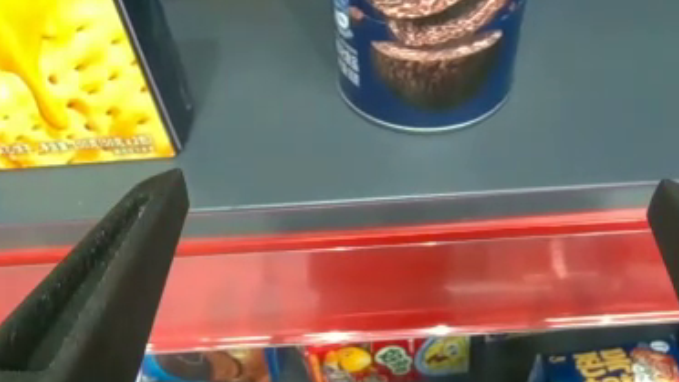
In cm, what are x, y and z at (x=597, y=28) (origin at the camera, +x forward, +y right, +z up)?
(24.2, 10.5, 6.6)

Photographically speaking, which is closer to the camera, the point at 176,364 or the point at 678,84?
the point at 678,84

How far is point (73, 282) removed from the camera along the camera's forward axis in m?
0.09

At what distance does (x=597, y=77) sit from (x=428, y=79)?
0.08 m

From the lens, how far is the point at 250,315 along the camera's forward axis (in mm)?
196

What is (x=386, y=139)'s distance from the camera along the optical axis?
212 mm

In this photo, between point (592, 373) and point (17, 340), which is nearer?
point (17, 340)

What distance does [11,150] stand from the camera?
20.9 cm

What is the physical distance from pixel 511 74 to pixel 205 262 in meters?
0.12

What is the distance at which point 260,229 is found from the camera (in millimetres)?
197

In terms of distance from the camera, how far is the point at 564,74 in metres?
0.23

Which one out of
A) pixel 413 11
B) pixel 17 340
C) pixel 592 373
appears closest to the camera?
pixel 17 340

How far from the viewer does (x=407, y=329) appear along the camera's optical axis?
19.6cm

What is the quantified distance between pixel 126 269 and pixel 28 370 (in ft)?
0.07

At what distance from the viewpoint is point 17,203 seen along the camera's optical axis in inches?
8.12

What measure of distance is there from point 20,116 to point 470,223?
0.15 meters

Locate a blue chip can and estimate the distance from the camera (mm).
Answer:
(426, 4), 173 mm

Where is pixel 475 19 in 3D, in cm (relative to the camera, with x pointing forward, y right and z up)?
(17.8, 4.0, 5.1)
